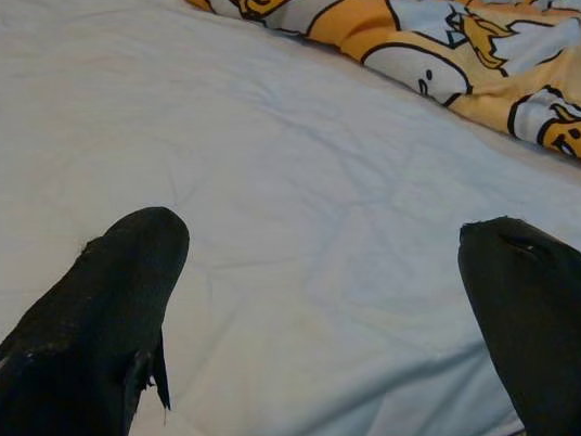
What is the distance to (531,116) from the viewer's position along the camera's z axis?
1.315ft

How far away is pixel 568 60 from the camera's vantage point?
1.511ft

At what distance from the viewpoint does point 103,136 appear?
383mm

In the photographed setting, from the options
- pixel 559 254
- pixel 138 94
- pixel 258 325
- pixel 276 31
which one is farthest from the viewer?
pixel 276 31

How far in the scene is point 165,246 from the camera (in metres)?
0.09

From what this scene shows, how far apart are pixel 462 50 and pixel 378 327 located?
32.7 centimetres

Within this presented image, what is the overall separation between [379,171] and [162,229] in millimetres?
304

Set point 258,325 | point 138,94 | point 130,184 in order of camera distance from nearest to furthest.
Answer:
point 258,325 → point 130,184 → point 138,94

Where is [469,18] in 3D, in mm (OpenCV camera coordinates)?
(208, -231, 502)

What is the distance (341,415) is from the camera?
0.808ft

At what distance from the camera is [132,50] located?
1.619 feet

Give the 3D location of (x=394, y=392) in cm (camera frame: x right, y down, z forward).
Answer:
(6.0, 10.1, 26.0)

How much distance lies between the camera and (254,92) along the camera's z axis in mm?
446

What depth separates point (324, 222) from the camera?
0.33 metres

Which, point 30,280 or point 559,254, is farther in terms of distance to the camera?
point 30,280

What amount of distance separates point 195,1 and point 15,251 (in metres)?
0.43

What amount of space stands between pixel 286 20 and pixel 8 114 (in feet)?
1.04

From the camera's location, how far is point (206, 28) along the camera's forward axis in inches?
21.33

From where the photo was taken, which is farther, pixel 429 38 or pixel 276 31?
pixel 276 31

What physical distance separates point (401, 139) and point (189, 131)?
19.5 cm

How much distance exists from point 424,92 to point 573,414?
42.8 cm

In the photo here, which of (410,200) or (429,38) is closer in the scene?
(410,200)

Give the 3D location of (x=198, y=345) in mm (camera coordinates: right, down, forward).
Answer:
(-54, 75, 260)
